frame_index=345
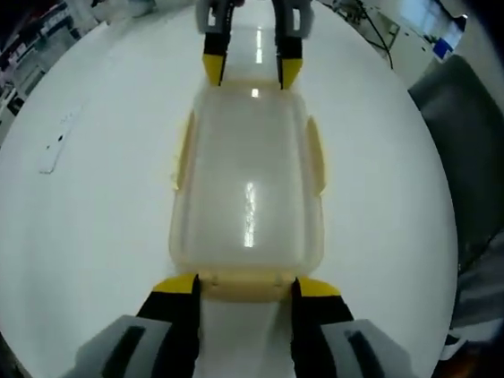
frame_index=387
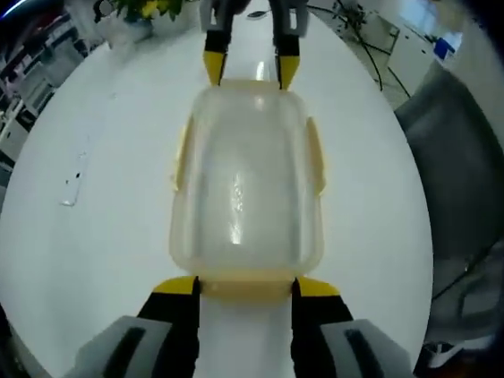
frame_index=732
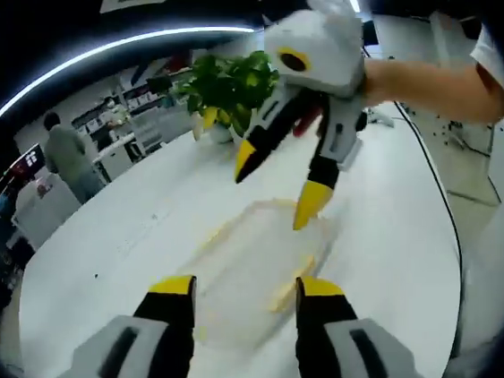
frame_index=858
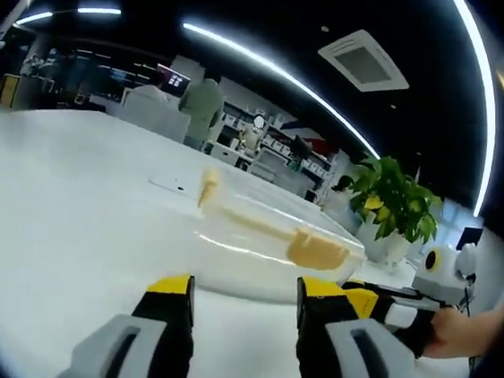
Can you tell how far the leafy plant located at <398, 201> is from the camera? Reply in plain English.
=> Along the camera's viewing axis, the leafy plant located at <398, 201> is 42.6cm out.
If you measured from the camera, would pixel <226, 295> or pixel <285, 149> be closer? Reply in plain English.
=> From the camera's viewpoint, the closer of pixel <226, 295> and pixel <285, 149> is pixel <226, 295>.
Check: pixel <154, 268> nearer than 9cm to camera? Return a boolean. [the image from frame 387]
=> False
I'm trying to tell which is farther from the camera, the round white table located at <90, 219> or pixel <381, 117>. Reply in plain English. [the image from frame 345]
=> Of the round white table located at <90, 219> and pixel <381, 117>, the camera is farther from pixel <381, 117>.
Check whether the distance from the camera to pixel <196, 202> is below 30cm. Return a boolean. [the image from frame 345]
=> True
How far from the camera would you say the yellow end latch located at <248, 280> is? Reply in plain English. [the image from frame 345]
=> The yellow end latch located at <248, 280> sits 10.5cm from the camera.
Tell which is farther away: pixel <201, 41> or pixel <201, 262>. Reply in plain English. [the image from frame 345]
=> When pixel <201, 41> and pixel <201, 262> are compared by camera distance, the farther is pixel <201, 41>.
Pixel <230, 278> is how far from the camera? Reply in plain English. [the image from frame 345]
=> The range from the camera to pixel <230, 278> is 10.5cm.
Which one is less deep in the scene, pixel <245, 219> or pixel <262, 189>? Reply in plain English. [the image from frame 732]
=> Weighing pixel <245, 219> against pixel <262, 189> for camera distance, the nearer is pixel <245, 219>.
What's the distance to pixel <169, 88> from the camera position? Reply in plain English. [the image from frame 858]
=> The estimated depth of pixel <169, 88> from the camera is 257.3cm.
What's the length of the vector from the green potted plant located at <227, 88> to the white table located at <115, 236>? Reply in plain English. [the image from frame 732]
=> Straight-line distance, the green potted plant located at <227, 88> to the white table located at <115, 236>: 48.5cm.
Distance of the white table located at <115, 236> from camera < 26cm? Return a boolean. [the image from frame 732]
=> False
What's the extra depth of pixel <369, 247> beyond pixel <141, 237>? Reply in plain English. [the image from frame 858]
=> With pixel <141, 237> set to zero depth, pixel <369, 247> sits at 35.1cm.
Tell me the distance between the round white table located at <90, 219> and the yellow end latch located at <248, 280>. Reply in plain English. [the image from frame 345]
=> The real-world distance between the round white table located at <90, 219> and the yellow end latch located at <248, 280> is approximately 15.8cm.
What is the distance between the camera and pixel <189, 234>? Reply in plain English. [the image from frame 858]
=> Looking through the camera, pixel <189, 234> is about 19.0cm away.
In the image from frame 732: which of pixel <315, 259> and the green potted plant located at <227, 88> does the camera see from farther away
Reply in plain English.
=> Of pixel <315, 259> and the green potted plant located at <227, 88>, the more remote from the camera is the green potted plant located at <227, 88>.
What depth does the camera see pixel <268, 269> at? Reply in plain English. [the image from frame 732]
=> The depth of pixel <268, 269> is 24.6cm.
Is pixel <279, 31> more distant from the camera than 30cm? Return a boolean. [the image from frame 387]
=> False
